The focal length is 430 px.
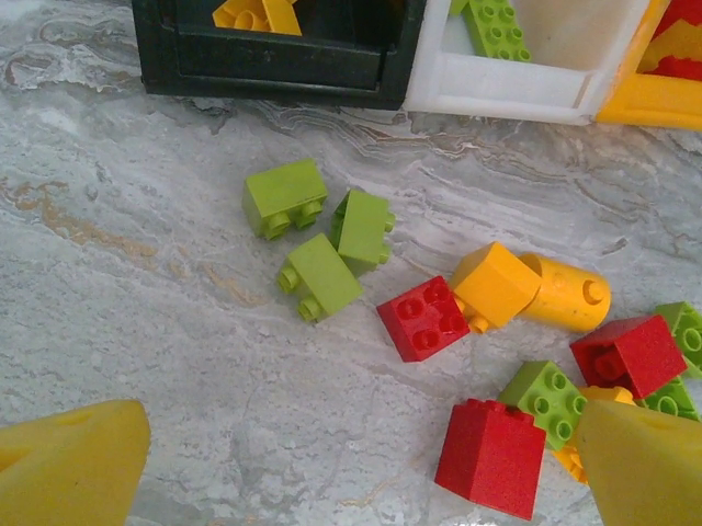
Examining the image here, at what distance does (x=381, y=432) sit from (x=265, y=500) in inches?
2.31

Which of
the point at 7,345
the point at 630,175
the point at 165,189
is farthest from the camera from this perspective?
the point at 630,175

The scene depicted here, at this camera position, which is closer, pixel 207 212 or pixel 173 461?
pixel 173 461

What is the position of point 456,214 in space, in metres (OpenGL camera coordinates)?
(0.057, 0.028, -0.245)

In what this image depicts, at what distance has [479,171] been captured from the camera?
25.7 centimetres

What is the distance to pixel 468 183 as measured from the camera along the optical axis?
0.252 m

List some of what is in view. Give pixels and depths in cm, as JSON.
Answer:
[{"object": "table", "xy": [133, 297], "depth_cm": 18.7}, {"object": "unsorted scatter", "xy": [461, 318], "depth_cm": 20.7}]

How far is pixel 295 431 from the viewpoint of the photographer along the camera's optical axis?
7.59 inches

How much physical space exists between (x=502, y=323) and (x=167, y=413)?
6.32 inches

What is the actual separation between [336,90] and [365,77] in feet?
0.051

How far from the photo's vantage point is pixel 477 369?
0.740 feet

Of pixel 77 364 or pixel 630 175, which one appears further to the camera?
pixel 630 175

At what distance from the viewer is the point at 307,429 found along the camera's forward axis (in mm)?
195

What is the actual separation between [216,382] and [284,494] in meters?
0.057

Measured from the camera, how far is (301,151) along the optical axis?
0.227 m

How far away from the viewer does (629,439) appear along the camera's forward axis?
0.251 ft

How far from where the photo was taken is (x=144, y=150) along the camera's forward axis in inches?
8.00

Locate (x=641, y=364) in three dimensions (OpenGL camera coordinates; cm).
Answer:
(14.5, -5.1, -21.7)
